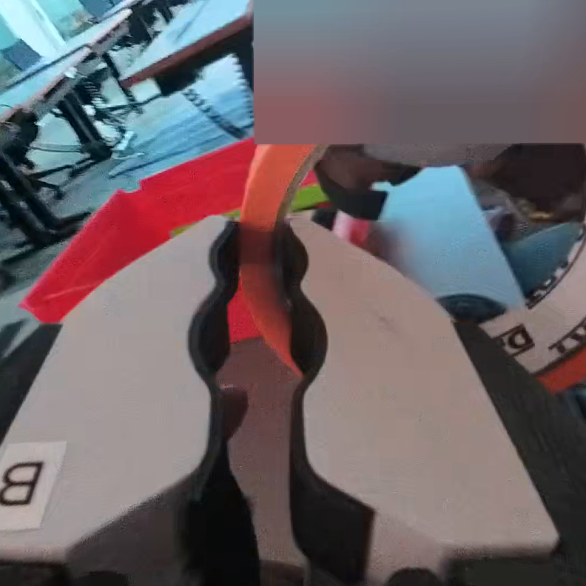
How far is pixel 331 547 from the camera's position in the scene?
0.244ft

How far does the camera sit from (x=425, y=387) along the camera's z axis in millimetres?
84

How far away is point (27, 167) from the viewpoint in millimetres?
4216

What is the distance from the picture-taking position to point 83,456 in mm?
73

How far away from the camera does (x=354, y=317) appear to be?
3.81 inches

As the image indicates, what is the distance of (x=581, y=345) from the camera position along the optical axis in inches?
5.84

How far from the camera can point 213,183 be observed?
2.109 feet
